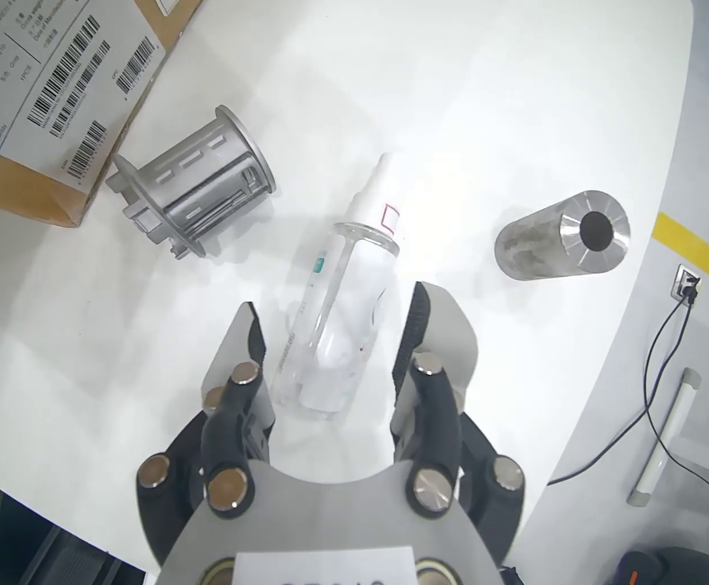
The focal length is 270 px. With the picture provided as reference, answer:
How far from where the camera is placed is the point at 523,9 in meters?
0.184

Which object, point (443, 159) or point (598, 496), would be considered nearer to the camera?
point (443, 159)

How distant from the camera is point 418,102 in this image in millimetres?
177

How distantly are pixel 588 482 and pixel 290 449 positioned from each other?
3.695 ft

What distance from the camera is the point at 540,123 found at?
184mm

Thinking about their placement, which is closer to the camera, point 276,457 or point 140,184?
point 140,184

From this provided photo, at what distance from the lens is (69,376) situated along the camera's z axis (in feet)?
0.521

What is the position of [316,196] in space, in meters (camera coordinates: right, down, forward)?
(-0.024, -0.058, 0.173)

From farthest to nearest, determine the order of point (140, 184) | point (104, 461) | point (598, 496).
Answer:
1. point (598, 496)
2. point (104, 461)
3. point (140, 184)

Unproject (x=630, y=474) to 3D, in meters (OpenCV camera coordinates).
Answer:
(0.907, 0.595, 0.853)

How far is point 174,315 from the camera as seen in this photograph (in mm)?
165

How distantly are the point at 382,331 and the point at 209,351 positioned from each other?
0.354ft

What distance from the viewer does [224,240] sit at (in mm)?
168

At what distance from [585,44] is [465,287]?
0.211m

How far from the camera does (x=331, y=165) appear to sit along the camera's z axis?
6.83 inches

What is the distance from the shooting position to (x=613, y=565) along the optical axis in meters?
0.837

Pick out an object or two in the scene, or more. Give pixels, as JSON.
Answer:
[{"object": "clear bottle", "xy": [351, 263]}, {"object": "metal cylinder", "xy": [562, 242]}]

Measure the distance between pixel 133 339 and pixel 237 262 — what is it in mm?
79
